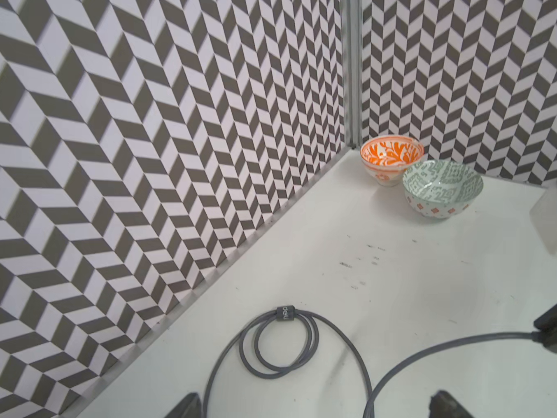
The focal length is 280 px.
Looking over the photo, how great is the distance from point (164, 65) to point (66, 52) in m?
0.09

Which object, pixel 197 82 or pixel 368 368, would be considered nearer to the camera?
pixel 368 368

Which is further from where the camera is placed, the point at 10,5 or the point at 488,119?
the point at 488,119

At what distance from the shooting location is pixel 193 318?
1.229 ft

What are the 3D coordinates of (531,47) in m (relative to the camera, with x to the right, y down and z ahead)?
(0.397, -0.238, 0.430)

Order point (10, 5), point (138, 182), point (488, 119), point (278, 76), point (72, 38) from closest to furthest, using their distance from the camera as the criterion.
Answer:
1. point (10, 5)
2. point (72, 38)
3. point (138, 182)
4. point (278, 76)
5. point (488, 119)

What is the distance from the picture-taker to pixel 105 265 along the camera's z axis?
1.048 feet

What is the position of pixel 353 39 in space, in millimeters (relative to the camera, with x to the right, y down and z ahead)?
(147, -300, 559)

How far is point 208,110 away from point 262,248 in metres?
0.20

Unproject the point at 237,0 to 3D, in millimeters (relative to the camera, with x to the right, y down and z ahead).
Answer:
(-47, -236, 377)

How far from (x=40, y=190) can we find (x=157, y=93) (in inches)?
5.57

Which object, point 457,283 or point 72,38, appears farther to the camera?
point 457,283

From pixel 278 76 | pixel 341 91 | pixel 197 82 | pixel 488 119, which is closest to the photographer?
pixel 197 82

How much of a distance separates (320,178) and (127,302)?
395mm

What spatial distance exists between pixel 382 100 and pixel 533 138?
0.928 ft

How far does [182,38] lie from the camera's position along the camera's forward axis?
0.34m

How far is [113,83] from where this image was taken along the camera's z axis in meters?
0.29

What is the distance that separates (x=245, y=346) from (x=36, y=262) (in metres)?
0.22

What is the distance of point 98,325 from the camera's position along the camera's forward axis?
1.070ft

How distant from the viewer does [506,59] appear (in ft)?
1.49

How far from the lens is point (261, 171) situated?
47.8cm

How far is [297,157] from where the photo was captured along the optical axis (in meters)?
0.55

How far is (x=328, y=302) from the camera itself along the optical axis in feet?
1.17
